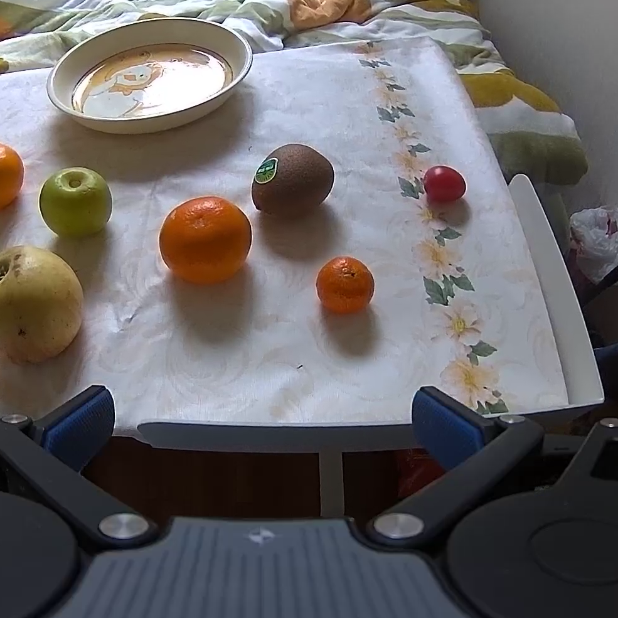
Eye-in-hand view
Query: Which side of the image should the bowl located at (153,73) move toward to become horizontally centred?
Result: right
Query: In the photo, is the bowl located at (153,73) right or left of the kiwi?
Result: left
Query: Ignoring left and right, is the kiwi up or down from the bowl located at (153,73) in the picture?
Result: down
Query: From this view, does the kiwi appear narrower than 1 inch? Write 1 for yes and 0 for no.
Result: 0
